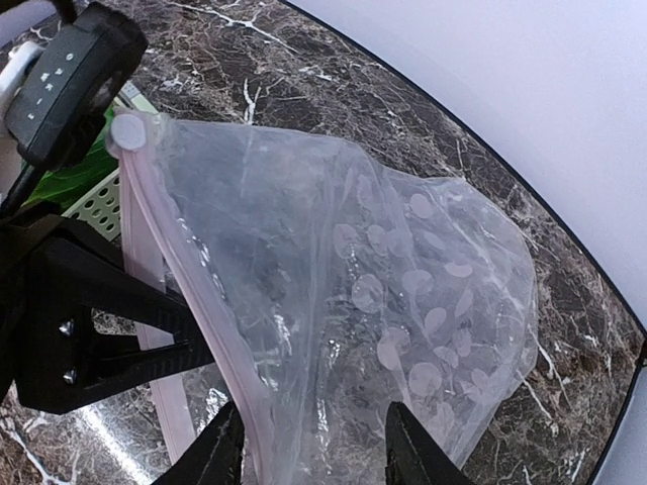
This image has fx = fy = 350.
Prompt: So how far away from us is the surface at (x=455, y=73) in this picture? Reply in plain English.
Response: About 0.390 metres.

Prompt: If I drew a straight line from the surface at (x=116, y=419) to the surface at (x=61, y=366), how long would it be? Reply in plain English.
Response: Somewhere around 0.193 metres.

Prompt: Is the surface at (x=116, y=419) less than 0.1 metres out from the lens?
Response: No.

